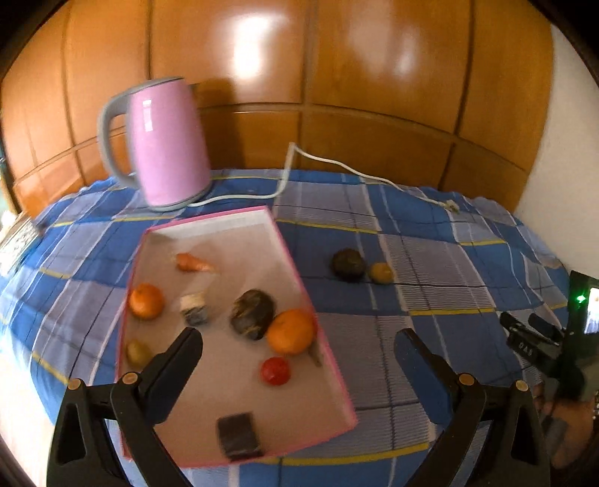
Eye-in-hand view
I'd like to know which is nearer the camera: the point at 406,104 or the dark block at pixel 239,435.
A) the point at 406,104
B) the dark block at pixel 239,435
B)
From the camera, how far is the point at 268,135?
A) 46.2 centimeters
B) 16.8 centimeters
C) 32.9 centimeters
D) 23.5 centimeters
A)
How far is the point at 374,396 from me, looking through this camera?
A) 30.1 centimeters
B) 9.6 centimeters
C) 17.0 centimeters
C)
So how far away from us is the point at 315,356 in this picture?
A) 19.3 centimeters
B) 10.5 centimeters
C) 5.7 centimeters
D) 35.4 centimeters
A)
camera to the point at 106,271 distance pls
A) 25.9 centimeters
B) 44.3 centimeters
A)
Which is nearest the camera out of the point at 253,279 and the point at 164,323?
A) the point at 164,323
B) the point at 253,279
A)
